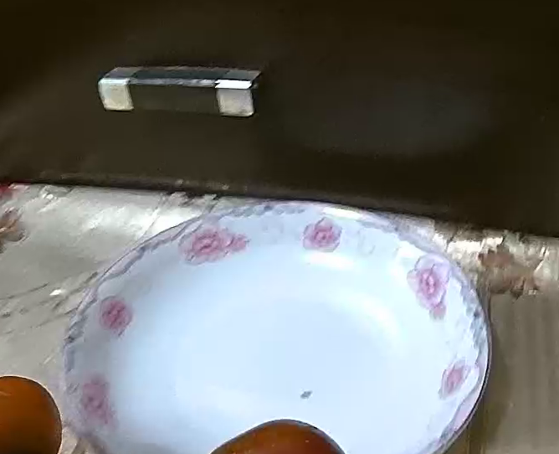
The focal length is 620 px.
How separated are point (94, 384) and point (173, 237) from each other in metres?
0.092

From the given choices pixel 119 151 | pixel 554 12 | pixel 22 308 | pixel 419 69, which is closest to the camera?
pixel 554 12

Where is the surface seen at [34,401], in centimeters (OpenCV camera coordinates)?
(-7.4, 5.0, 17.1)

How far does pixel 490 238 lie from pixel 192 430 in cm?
18.8

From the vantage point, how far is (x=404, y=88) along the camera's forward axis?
0.998 feet

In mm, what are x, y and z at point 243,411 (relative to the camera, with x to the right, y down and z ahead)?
(-15, 76, 249)

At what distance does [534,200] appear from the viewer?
12.33 inches

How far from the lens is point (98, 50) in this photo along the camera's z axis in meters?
0.340

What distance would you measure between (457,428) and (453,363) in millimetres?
45

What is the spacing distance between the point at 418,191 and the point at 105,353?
7.22 inches

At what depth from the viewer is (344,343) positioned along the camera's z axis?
0.900 ft

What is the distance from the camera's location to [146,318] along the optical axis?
11.35 inches

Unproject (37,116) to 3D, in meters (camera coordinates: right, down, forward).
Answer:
(-0.155, -0.077, 0.377)

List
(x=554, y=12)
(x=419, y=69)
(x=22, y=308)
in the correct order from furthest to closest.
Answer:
1. (x=22, y=308)
2. (x=419, y=69)
3. (x=554, y=12)

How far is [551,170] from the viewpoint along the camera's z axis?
30.1 centimetres

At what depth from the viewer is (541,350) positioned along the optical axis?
27.2 cm

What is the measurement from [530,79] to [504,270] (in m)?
0.100

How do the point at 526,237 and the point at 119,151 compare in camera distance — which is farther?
the point at 119,151

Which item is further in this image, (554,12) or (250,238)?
(250,238)

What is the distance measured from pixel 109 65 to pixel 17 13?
71 mm

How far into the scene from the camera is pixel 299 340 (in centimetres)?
27.9

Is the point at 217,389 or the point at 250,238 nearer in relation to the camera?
the point at 217,389

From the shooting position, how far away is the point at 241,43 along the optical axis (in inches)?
12.44
